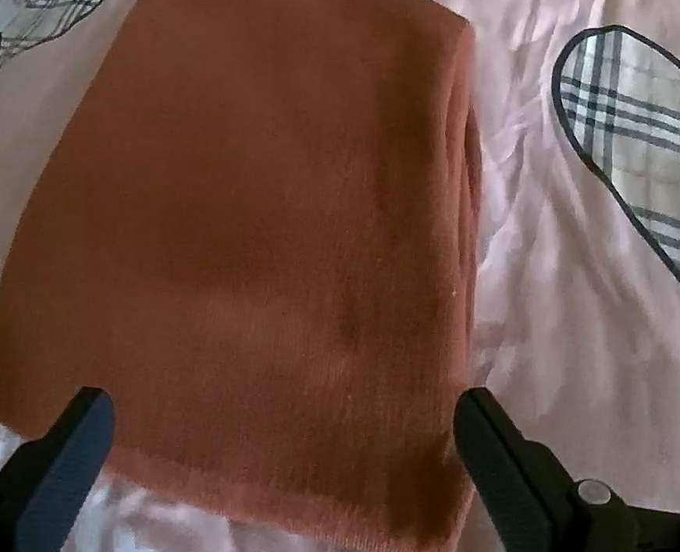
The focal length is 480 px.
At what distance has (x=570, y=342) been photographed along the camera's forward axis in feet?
0.638

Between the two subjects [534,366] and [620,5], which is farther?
[620,5]

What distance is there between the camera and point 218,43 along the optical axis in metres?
0.251

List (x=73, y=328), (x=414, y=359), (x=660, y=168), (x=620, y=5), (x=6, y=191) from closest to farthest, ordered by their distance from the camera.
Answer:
(x=414, y=359) < (x=73, y=328) < (x=660, y=168) < (x=620, y=5) < (x=6, y=191)

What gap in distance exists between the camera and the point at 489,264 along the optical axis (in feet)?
0.726

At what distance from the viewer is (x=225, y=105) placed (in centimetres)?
23.0

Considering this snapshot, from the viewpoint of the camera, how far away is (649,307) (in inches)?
7.45

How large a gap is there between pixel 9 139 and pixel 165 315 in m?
0.265

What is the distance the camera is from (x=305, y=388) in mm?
170

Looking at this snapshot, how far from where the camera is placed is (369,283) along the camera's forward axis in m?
0.183

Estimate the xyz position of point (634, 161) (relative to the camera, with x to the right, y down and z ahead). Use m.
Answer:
(0.169, -0.063, 0.230)

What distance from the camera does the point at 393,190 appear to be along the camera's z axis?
0.196 m

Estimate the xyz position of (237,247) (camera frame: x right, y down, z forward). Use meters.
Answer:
(-0.042, -0.012, 0.196)

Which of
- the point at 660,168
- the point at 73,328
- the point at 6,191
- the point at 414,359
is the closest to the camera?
the point at 414,359

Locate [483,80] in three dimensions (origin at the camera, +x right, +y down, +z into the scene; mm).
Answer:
(89, -116, 264)

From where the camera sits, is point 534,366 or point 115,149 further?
point 115,149

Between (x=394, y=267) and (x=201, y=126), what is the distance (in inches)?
4.82

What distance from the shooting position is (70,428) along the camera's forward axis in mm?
87

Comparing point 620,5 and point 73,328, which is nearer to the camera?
point 73,328

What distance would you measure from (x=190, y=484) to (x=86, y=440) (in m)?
0.086

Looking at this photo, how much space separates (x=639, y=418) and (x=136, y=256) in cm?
23.1

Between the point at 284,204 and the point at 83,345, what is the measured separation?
0.358ft

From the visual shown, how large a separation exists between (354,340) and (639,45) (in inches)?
10.70
